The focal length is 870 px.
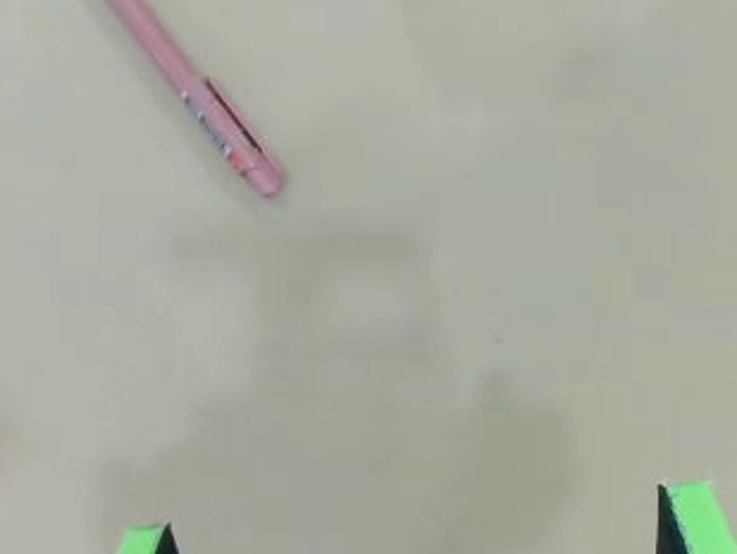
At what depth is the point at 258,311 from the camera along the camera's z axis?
287mm

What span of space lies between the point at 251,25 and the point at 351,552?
18.5cm

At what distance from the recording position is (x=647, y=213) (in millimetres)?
296

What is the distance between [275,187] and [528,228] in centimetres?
8.7

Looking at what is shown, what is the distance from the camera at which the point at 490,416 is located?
0.29 m

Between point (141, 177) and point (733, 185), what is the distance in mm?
212

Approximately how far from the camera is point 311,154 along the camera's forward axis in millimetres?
290

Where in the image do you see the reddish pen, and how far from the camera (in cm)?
(149, 29), 28.4 cm

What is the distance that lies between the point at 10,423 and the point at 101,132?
106 mm

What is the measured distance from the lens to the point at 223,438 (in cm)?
28.5

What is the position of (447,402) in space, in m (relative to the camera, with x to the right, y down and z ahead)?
(0.027, 0.042, 0.290)

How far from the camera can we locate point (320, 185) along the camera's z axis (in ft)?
0.95

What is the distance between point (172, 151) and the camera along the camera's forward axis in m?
0.29

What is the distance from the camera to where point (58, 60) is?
0.940 feet

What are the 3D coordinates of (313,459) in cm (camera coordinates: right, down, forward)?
(-1.9, 6.1, 28.7)
